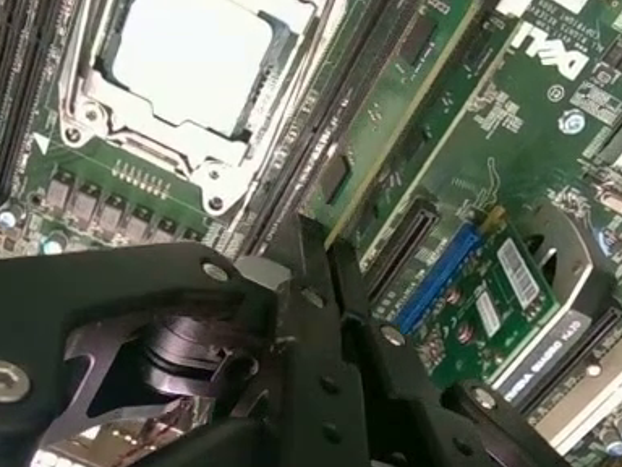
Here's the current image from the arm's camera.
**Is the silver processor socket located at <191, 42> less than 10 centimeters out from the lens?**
nope

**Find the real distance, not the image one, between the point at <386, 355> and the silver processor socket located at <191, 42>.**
12.7 centimeters

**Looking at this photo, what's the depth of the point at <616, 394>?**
25.0 centimeters

